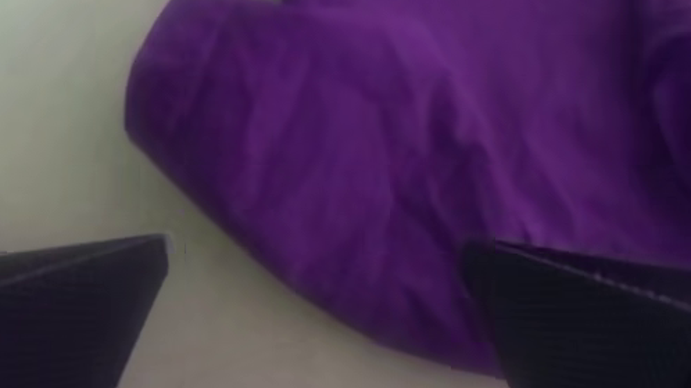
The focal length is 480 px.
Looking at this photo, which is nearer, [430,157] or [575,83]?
[430,157]

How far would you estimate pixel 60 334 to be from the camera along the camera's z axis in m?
0.065

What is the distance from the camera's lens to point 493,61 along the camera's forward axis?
0.191m

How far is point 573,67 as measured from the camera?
195 millimetres

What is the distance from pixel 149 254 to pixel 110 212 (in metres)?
0.102

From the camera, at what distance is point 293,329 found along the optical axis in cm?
18.9

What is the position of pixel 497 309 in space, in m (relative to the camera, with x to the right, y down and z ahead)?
(0.032, 0.025, 0.096)

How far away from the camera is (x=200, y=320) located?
18.6 centimetres

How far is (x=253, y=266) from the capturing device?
0.618 ft

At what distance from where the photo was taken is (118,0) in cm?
18.5

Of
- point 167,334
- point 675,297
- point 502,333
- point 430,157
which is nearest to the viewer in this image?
point 675,297

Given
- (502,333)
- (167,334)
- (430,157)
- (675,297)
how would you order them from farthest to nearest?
1. (167,334)
2. (430,157)
3. (502,333)
4. (675,297)

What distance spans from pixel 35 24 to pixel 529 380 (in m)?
0.237

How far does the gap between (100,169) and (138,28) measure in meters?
0.064

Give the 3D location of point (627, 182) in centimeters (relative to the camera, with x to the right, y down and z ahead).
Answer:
(13.0, -0.1, 19.2)

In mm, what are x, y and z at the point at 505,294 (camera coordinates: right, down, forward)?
(32, 21, 92)

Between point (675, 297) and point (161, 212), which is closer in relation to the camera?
point (675, 297)

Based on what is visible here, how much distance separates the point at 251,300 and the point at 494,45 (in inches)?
5.81

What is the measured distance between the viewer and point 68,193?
0.599 feet

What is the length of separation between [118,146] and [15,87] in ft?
0.212

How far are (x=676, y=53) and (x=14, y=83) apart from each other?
30.7 cm

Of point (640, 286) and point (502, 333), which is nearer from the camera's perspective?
point (640, 286)

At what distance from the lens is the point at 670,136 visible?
0.184 metres
